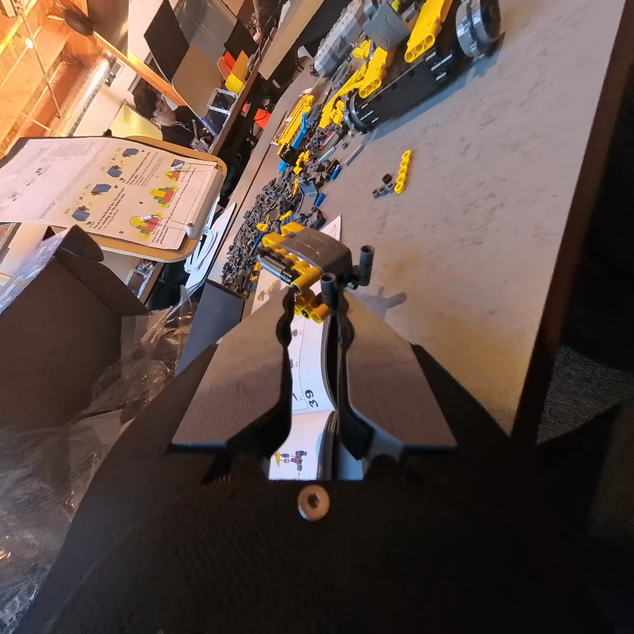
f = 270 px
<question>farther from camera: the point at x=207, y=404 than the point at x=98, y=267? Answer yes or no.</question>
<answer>No.</answer>
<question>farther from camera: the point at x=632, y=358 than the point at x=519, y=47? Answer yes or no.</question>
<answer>Yes.</answer>
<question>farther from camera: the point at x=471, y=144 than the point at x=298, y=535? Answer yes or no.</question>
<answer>Yes.</answer>
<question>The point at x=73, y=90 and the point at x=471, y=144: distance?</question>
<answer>735.4 centimeters.</answer>
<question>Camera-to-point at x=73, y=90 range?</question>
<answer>465.8 centimeters.</answer>
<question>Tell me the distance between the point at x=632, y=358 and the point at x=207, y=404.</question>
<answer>51.7 centimeters.</answer>
